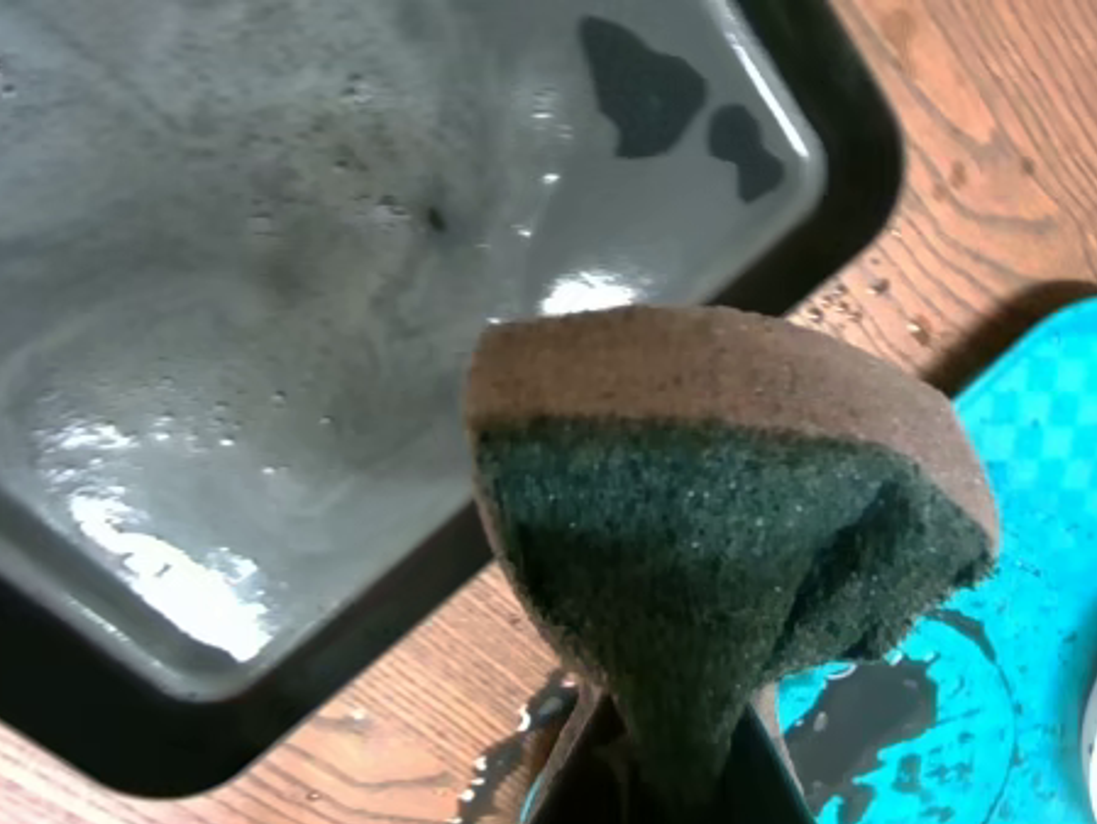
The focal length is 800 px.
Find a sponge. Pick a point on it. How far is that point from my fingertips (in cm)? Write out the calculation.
Where the fingertips would meet: pixel (661, 723), depth ≈ 9.5 cm
Sponge: pixel (734, 502), depth ≈ 6.9 cm
Forward = object depth - fingertip depth = 6.9 - 9.5 = -2.6 cm
Right of the fingertips ≈ 0.7 cm
Down from the fingertips ≈ -2.9 cm
Straight-line distance = √(forward² + right² + down²) = √((-2.6)² + 0.7² + (-2.9)²) = 4.0 cm
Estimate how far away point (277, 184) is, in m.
0.206
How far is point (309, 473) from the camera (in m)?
0.229
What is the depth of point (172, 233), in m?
0.203
